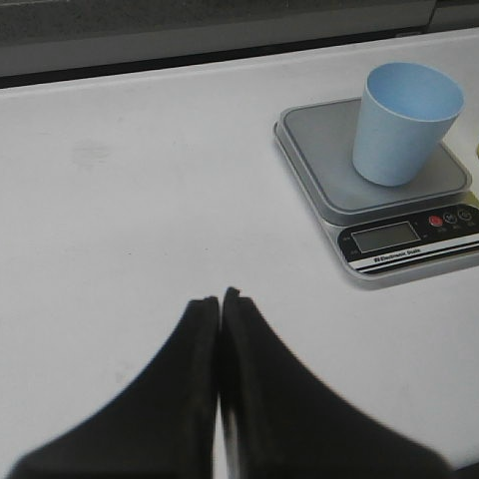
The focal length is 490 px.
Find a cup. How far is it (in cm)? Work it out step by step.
Location: (410, 104)
Endpoints: (362, 96), (435, 147)
Size in pixels = √((435 - 362)² + (147 - 96)²) = 89 px
Real size ≈ 7.0 cm
Depth = focal length × real size / size in pixels = 490 × 7.0 / 89 = 38.5 cm
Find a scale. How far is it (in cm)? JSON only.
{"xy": [423, 227], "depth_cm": 42.4}
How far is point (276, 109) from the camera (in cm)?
55.9
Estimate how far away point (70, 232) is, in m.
0.435
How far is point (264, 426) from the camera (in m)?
0.066
